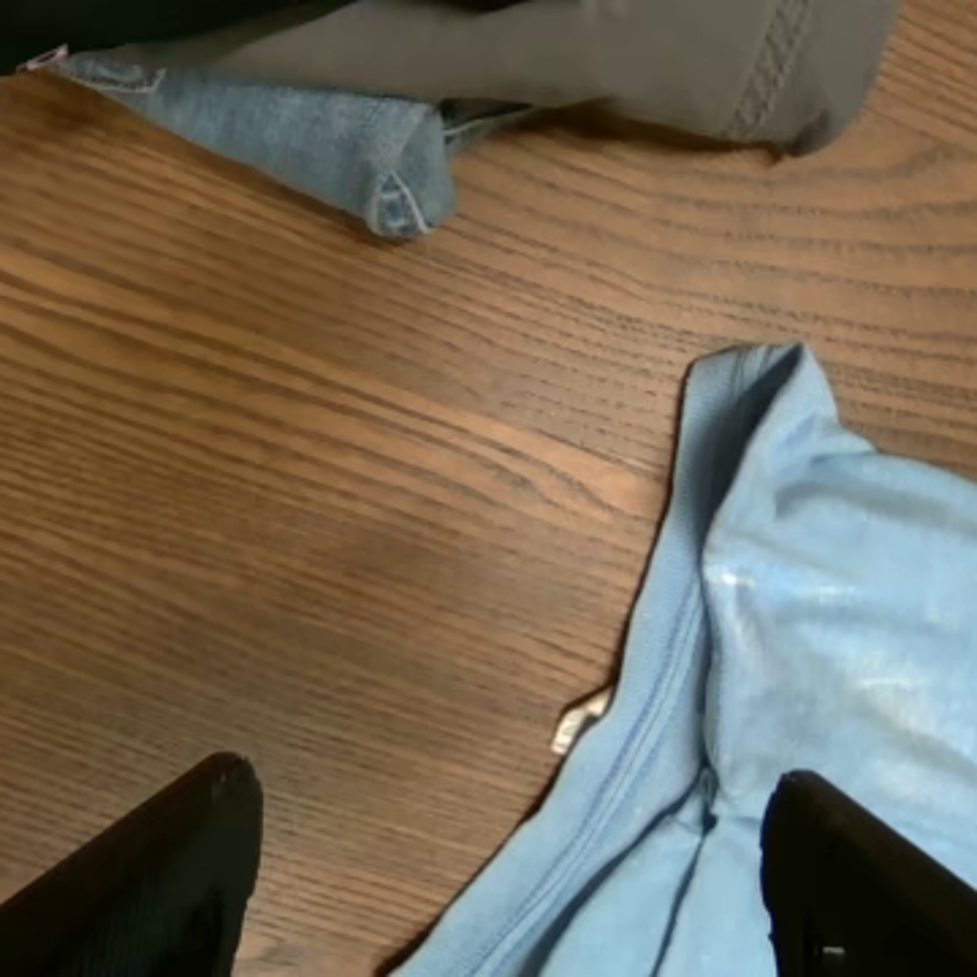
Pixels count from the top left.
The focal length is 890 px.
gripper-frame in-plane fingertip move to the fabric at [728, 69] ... 5.0 centimeters to the right, 7.0 centimeters up
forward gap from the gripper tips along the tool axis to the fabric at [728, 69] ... 16.2 centimeters
